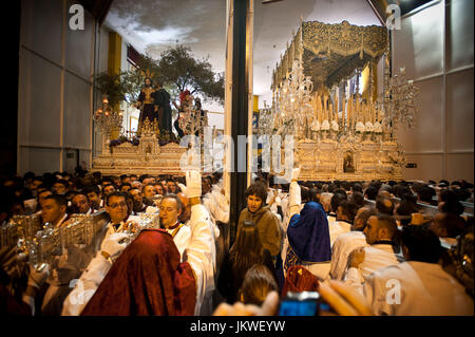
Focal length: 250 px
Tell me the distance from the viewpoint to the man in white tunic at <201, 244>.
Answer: Approximately 6 ft.
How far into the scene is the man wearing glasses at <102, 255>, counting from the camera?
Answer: Approximately 5 ft.
